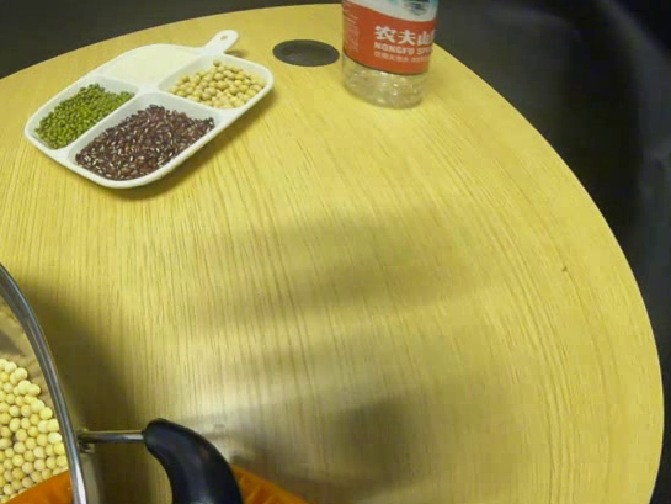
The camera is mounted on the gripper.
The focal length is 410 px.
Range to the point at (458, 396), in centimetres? The range from the camera to the point at (458, 396) is 15.4 cm.
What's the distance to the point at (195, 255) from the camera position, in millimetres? Looking through the camera, the point at (195, 255) is about 176 mm away.
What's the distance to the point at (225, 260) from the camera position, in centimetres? The z-distance from the camera to the point at (225, 260) is 17.6 cm.
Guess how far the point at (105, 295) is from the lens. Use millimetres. The z-distance from the camera to the point at (105, 295) is 160 mm.
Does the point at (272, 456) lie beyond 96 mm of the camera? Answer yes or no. yes
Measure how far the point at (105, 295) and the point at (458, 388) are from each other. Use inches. The segment joining the point at (105, 295) and the point at (458, 388) has a length of 6.6 in.
